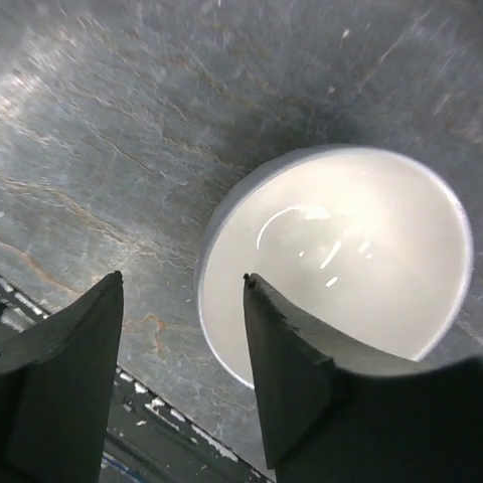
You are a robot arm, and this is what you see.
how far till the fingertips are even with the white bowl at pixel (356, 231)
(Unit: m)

about 0.045 m

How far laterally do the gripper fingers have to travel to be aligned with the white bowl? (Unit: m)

right: 0.086 m

